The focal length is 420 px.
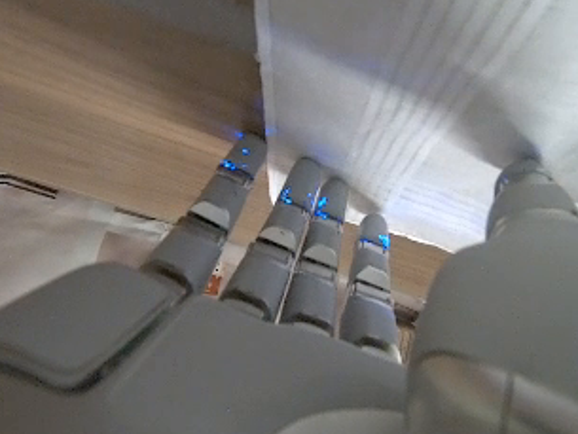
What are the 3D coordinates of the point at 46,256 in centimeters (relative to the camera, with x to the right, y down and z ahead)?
(-19.0, 2.9, 34.4)

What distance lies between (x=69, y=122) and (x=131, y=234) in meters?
0.14

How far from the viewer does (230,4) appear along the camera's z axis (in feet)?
0.40

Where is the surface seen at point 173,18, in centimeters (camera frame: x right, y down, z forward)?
(-3.6, -5.7, 13.4)

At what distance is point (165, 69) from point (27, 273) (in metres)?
0.25

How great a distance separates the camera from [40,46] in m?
0.17

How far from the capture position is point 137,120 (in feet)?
0.68

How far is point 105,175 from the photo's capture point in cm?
29.0

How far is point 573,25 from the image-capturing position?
89 mm

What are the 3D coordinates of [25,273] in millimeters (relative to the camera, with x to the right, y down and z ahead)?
(-203, 41, 339)

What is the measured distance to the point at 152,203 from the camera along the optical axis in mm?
320

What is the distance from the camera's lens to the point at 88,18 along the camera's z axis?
147mm

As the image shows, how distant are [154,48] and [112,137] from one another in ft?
0.31

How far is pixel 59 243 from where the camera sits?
34.7 centimetres

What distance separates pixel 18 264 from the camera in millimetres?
341
